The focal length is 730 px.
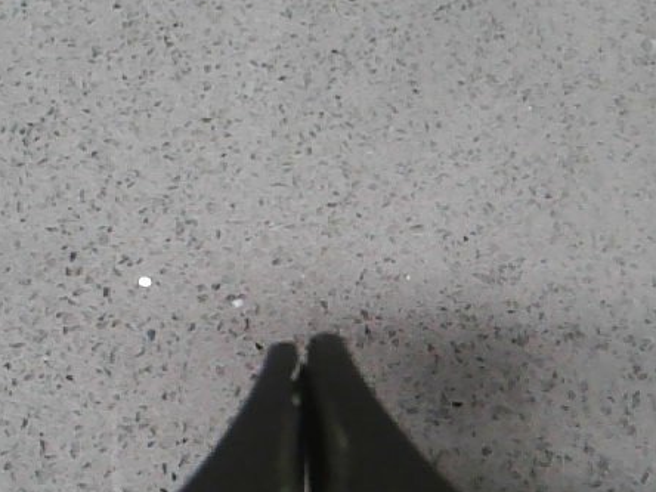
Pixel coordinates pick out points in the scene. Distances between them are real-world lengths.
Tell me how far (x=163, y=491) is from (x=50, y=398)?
3.9 cm

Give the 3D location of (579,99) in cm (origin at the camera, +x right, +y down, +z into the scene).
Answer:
(8.8, -5.1, 25.7)

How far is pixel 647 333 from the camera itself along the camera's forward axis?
0.233 meters

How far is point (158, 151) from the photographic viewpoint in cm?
22.6

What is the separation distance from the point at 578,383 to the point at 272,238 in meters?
0.101

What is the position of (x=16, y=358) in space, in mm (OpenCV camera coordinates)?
(-85, 31, 200)

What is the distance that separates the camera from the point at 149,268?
0.702 ft

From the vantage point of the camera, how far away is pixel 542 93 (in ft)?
0.837

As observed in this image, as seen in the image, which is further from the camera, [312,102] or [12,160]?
[312,102]

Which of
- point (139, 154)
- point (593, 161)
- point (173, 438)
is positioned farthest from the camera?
point (593, 161)

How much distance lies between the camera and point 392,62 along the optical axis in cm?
25.0

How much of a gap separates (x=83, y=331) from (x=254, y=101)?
0.296ft

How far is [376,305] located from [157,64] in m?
0.106

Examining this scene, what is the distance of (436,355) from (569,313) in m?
0.045

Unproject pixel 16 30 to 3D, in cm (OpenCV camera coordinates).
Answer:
(-10.2, -7.0, 23.1)

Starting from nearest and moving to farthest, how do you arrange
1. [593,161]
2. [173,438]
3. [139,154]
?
[173,438] < [139,154] < [593,161]

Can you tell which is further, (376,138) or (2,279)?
(376,138)

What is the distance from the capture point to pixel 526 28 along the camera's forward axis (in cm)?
26.3

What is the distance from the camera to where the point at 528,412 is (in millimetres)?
219

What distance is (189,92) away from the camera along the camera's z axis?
0.234m

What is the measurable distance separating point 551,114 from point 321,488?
7.66 inches

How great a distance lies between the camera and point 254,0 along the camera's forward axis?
24.9 cm

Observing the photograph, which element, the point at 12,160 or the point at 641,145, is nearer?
the point at 12,160
